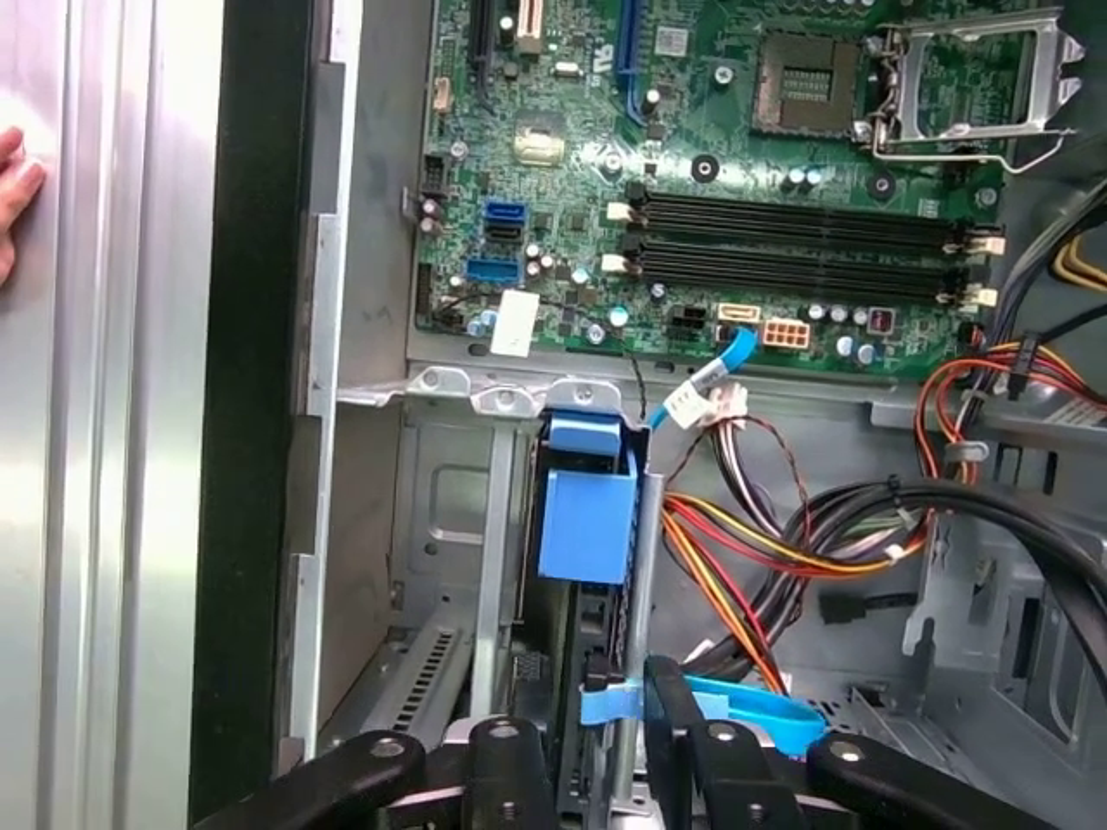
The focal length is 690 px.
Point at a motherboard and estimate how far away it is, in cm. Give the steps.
Pixel: (654, 165)
Edge pixels: (421, 188), (1002, 188)
Apparent size = 1002 - 421 = 581 px
Actual size ≈ 24.3 cm
Distance = focal length × actual size / apparent size = 690 × 24.3 / 581 = 28.9 cm
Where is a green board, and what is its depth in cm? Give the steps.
Pixel: (566, 191)
Edge pixels: (437, 155), (998, 191)
Apparent size = √((998 - 437)² + (191 - 155)²) = 562 px
Actual size ≈ 23.4 cm
Distance = focal length × actual size / apparent size = 690 × 23.4 / 562 = 28.7 cm
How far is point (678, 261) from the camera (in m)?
0.286
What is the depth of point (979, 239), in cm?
26.9
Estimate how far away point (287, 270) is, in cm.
14.4
